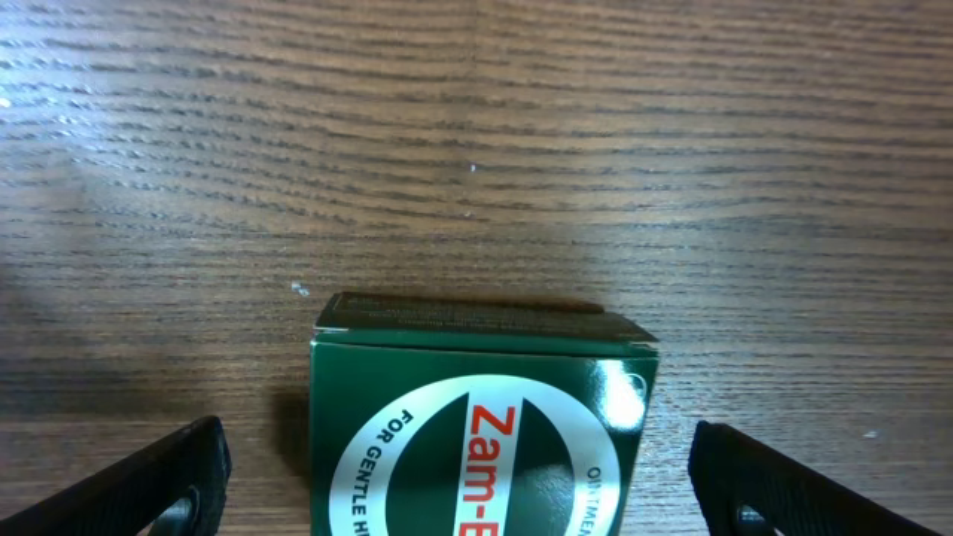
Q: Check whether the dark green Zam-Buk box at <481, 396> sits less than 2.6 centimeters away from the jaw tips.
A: Yes
